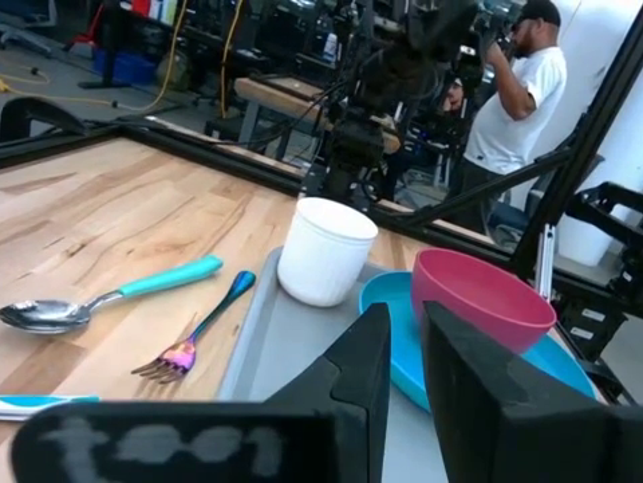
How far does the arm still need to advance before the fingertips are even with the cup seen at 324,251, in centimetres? 29.6 cm
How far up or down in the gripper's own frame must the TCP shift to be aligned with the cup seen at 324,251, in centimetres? 9.4 cm down
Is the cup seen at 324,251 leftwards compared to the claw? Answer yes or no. Yes
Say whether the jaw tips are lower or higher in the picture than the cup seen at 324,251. Lower
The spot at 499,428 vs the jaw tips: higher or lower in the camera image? Lower
